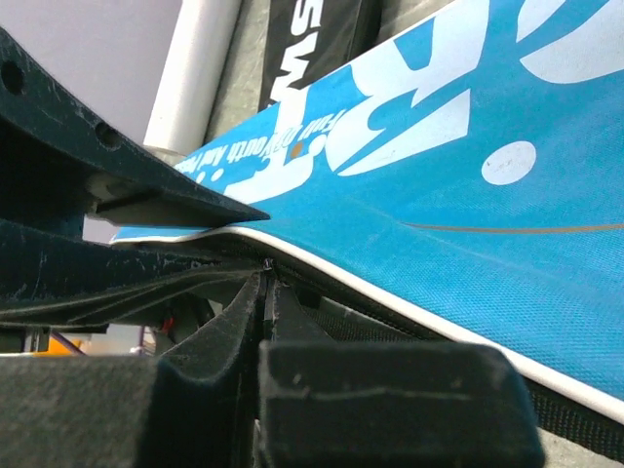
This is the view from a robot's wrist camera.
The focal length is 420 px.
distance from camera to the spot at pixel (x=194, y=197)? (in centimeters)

15.0 centimeters

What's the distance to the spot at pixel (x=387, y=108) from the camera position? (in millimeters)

209 millimeters

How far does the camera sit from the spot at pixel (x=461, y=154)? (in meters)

0.171 meters

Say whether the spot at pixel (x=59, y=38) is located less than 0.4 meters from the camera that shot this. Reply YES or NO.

NO

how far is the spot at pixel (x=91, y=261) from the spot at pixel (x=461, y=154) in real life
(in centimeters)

14.0 centimeters

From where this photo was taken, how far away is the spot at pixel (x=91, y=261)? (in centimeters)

11.7 centimeters

